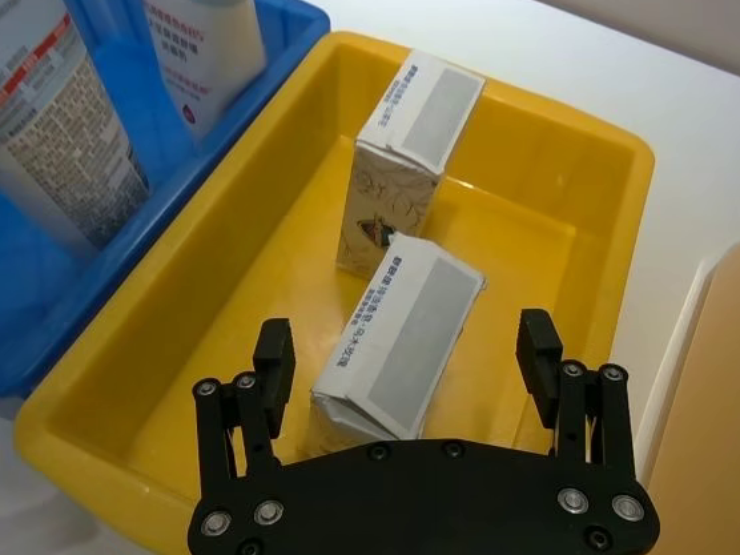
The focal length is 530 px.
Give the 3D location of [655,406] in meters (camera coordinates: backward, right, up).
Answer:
(-0.264, 0.148, -0.067)

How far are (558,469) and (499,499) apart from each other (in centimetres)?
1.6

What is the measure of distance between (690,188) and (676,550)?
0.796 feet

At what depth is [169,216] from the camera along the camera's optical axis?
21.6 cm

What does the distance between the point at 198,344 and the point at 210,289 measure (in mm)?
31

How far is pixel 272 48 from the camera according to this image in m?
0.297

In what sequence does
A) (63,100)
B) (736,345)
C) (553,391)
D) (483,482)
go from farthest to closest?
(736,345), (63,100), (553,391), (483,482)

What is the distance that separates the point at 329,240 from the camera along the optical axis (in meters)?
0.293

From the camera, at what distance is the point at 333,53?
271 millimetres

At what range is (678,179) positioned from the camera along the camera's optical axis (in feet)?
1.109

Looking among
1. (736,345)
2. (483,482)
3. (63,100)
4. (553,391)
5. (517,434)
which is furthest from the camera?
(517,434)

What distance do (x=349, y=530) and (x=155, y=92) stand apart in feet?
1.024

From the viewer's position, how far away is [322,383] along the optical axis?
0.473 feet

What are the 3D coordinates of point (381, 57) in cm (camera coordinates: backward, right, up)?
(-26.8, 0.6, 11.3)

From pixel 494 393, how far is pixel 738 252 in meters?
0.150

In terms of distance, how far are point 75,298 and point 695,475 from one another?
9.47 inches

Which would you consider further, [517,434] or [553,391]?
[517,434]

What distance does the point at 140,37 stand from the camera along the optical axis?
338 millimetres

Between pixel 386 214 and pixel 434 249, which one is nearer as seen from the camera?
pixel 434 249

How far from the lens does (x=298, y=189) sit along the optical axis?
29.9cm

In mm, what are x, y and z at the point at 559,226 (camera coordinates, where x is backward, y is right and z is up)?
(-302, 111, 30)

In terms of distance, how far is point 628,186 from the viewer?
23.9cm

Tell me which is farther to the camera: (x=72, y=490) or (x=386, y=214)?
(x=386, y=214)
